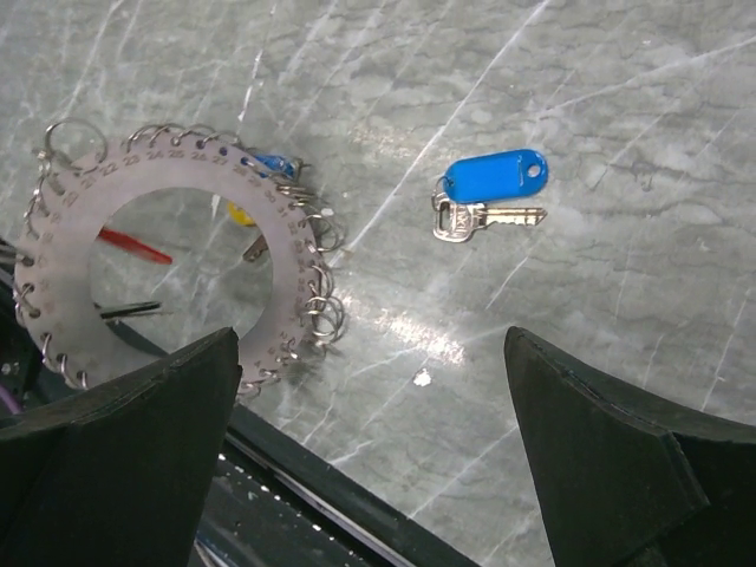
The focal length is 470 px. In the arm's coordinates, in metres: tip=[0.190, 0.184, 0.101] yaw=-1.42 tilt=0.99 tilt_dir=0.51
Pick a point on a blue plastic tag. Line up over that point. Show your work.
Blue plastic tag: pixel (490, 189)
Going straight down, the gripper lands at: (465, 323)
Offset right in the image ~ 0.015 m
Offset up in the image ~ 0.064 m
Image right, in the arm's axes = (cos(yaw), sin(yaw)) = (cos(-1.42), sin(-1.42)) = (0.150, -0.989)
Image up, in the arm's axes = (-sin(yaw), cos(yaw)) = (0.989, 0.150)
Move = offset right * image right + offset up * image up = 0.015 * (0.150, -0.989) + 0.064 * (0.989, 0.150) = (0.066, -0.005) m
Target = tip + move = (0.190, 0.184) + (0.066, -0.005) = (0.256, 0.179) m
Distance to move = sqrt(0.066**2 + (-0.005)**2) = 0.066 m
Lined up already (within 0.02 m)? 0.066 >= 0.02, so no
